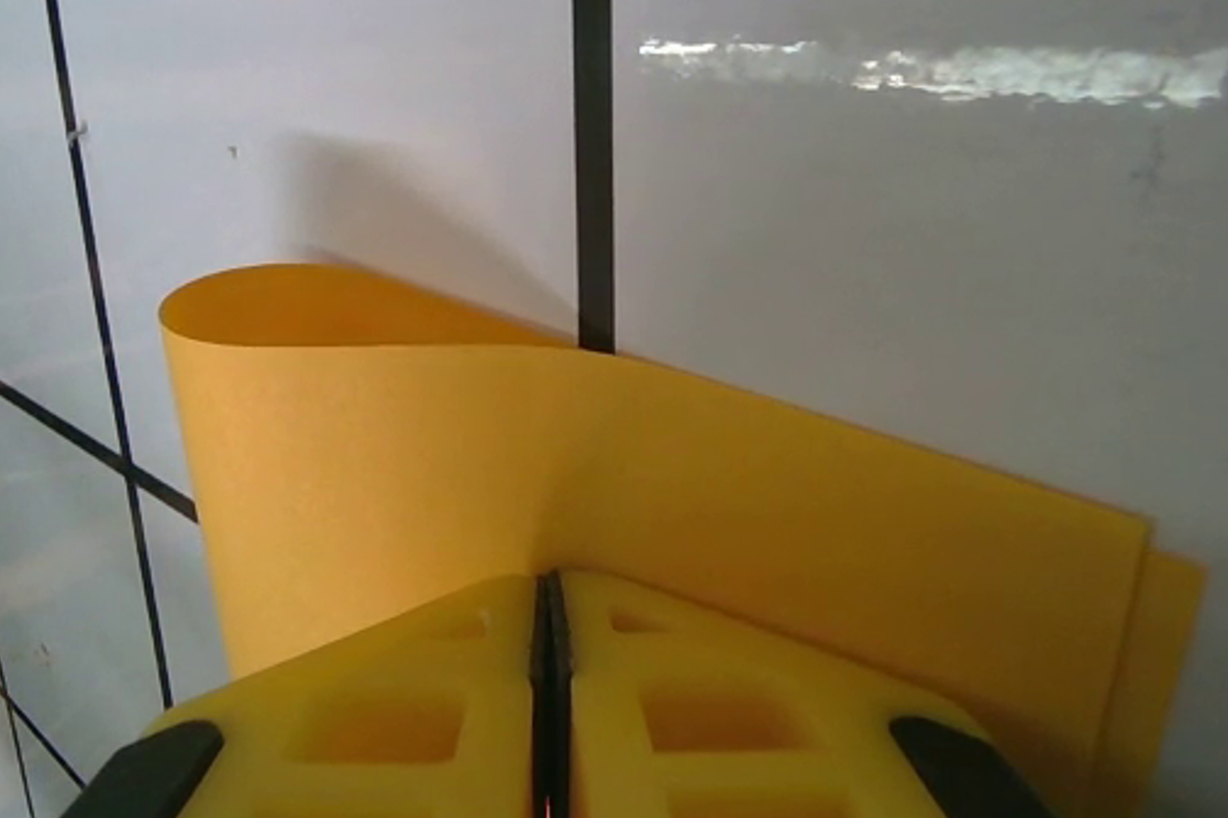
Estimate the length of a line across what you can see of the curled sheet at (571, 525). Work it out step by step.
Physical size ≈ 9.0 cm
Edge pixels: (189, 452), (1186, 644)
Size in the image = √((1186 - 189)² + (644 - 452)²) = 1015 px
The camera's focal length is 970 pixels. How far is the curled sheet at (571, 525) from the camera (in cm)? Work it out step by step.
Distance from the camera = focal length · physical size / size in the image = 970 · 9.0 / 1015 = 8.6 cm
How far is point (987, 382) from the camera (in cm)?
6.1
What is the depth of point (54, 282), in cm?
16.2
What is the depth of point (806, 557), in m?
0.07
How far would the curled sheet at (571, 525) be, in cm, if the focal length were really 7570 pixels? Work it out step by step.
Distance from the camera = focal length · physical size / size in the image = 7570 · 9.0 / 1015 = 67.1 cm
